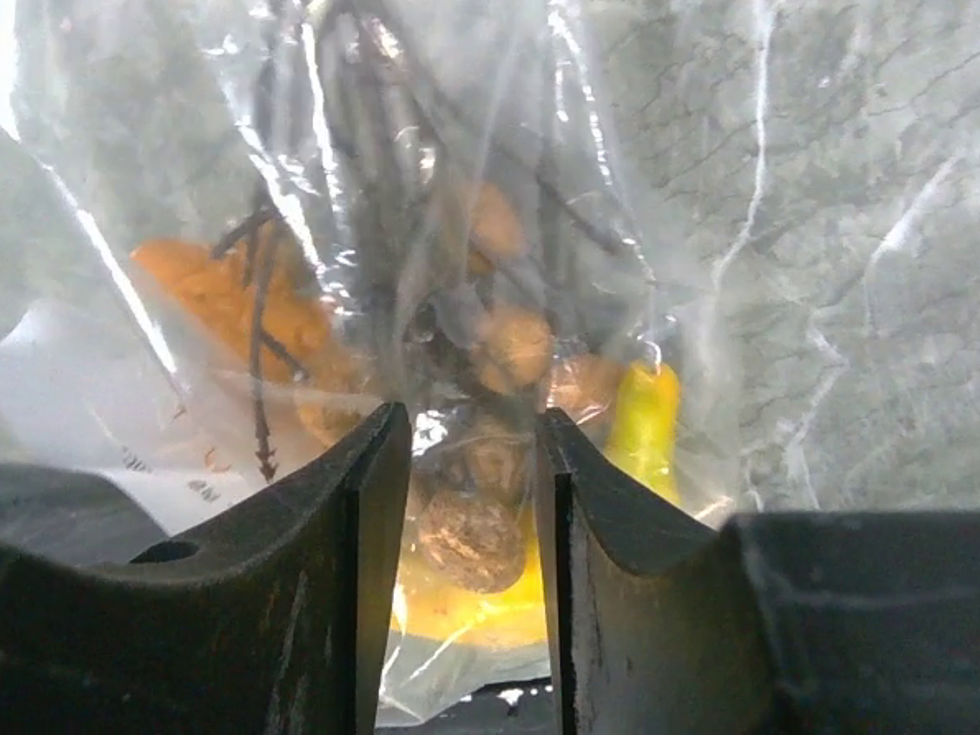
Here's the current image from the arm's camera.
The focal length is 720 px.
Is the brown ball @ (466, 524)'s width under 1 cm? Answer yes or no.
No.
